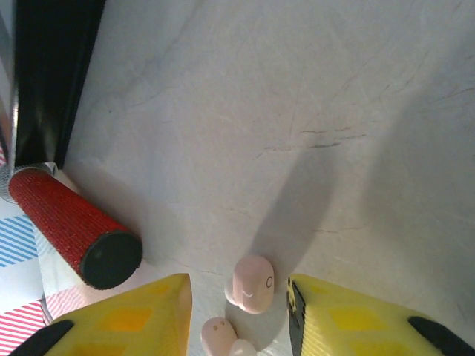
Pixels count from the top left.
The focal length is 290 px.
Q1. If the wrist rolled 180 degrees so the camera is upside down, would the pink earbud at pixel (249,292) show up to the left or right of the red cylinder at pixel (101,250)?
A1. Left.

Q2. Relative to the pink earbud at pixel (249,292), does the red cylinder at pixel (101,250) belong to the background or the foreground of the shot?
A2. The background.

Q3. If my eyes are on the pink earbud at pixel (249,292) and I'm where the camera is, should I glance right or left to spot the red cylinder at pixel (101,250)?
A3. Left.

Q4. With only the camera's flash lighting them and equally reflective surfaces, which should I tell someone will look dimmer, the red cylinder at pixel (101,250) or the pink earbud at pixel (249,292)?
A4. The red cylinder.

